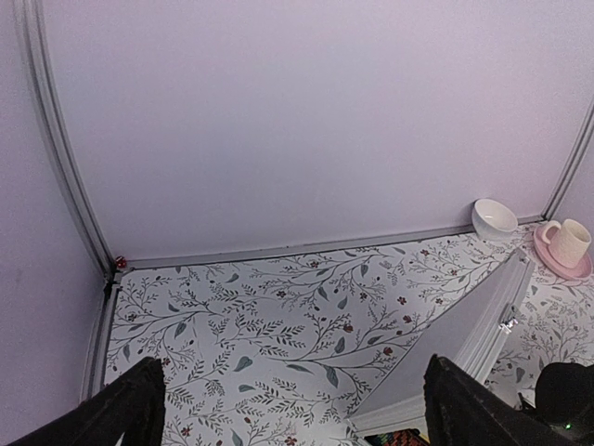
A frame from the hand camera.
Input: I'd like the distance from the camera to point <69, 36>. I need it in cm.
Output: Roughly 31.1 centimeters
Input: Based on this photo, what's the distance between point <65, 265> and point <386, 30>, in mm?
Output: Roughly 624 millimeters
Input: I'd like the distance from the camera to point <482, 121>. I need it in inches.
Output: Roughly 20.9 inches
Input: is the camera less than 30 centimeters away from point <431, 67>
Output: No
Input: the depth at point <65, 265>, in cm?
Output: Roughly 42.3 centimeters
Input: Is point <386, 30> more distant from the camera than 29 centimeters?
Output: Yes
